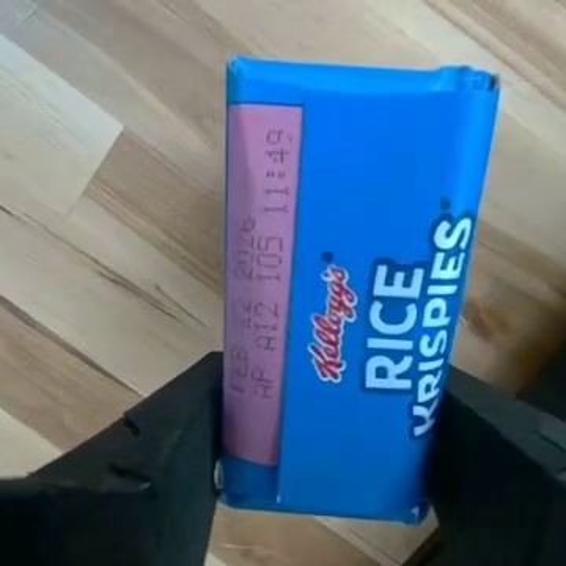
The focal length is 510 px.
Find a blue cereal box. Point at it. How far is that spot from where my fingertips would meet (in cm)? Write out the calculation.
Where the fingertips would meet: pixel (324, 371), depth ≈ 10.9 cm
Blue cereal box: pixel (360, 142), depth ≈ 7.2 cm
Forward = object depth − fingertip depth = 7.2 − 10.9 = -3.7 cm
Right of the fingertips ≈ 0.2 cm
Down from the fingertips ≈ -3.9 cm
Distance = √(forward² + right² + down²) = √((-3.7)² + 0.2² + (-3.9)²) = 5.4 cm
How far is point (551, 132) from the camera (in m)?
0.189
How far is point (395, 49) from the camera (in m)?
0.186
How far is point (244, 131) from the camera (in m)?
0.074
